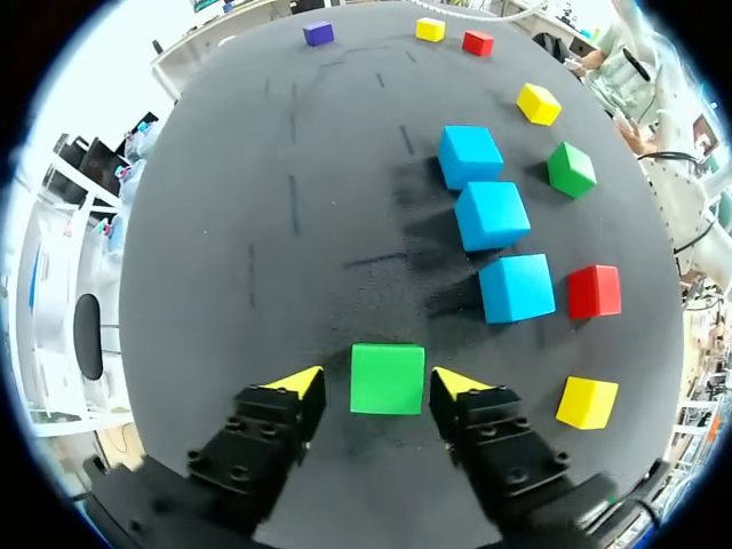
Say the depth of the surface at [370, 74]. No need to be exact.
173 mm
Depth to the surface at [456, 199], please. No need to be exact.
141 mm
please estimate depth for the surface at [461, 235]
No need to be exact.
134 mm
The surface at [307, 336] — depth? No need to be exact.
127 mm
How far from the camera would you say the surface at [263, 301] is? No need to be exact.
132 mm
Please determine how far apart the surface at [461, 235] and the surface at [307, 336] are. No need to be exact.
106 mm
